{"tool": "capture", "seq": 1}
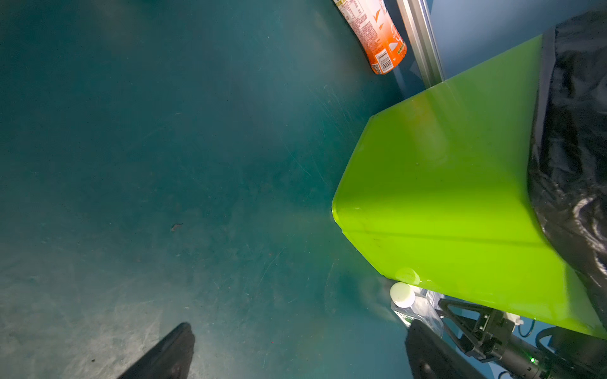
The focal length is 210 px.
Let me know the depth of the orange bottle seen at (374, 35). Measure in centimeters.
34.7cm
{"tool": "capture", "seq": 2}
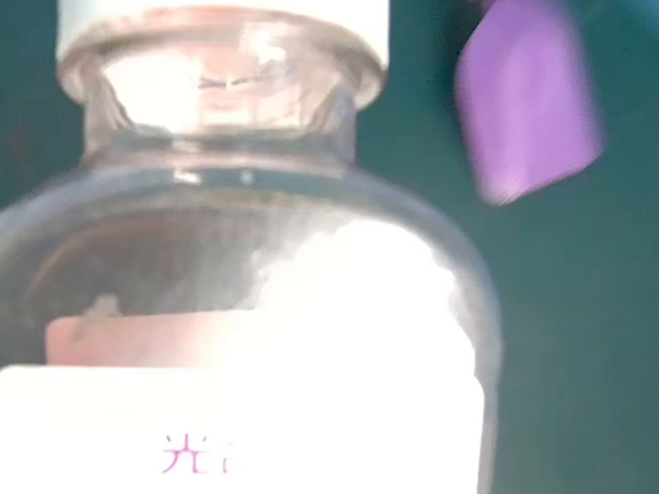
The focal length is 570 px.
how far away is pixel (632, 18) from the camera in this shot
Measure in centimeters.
39.8cm
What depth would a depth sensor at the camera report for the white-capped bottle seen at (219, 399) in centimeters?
5.6cm
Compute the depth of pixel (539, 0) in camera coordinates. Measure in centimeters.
35.4cm
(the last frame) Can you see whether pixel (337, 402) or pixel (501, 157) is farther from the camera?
pixel (501, 157)
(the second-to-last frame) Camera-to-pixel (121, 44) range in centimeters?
17.2cm
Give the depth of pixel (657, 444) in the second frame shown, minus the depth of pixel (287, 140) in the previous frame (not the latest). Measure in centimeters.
5.9cm
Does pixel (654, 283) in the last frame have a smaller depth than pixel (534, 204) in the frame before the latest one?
no
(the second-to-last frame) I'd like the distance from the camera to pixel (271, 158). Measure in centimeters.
25.9cm
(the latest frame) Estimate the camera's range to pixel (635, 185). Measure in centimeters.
37.0cm
